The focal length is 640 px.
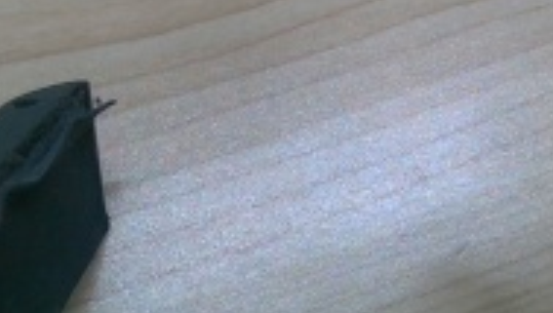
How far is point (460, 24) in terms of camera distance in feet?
0.452

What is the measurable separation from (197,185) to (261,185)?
0.44 inches

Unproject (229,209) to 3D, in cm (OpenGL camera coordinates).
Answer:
(-0.8, -0.9, -11.0)

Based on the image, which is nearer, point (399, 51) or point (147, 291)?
point (147, 291)

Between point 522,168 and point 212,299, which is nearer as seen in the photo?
point 212,299

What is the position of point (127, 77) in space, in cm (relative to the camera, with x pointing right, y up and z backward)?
(-2.7, 1.5, -11.7)

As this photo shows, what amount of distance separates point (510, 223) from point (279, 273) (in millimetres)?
45

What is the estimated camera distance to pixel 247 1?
130 millimetres

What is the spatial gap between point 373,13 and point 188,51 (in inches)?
1.61

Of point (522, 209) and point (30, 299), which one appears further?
point (522, 209)

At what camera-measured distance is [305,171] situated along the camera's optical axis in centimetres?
11.5

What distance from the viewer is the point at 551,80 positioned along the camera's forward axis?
0.135 metres

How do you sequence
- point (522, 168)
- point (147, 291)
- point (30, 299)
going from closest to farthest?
point (30, 299)
point (147, 291)
point (522, 168)

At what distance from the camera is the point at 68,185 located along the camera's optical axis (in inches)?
3.27

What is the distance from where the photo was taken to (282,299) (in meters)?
0.105

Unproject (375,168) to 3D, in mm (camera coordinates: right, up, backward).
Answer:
(19, -2, -118)

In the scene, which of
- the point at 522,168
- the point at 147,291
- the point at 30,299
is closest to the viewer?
the point at 30,299

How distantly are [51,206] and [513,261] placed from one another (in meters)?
0.080

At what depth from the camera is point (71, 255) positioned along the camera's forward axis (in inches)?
3.38

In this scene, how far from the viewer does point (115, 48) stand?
0.120 metres

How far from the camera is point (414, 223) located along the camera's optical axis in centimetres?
11.4

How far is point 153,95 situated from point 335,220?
1.57 inches
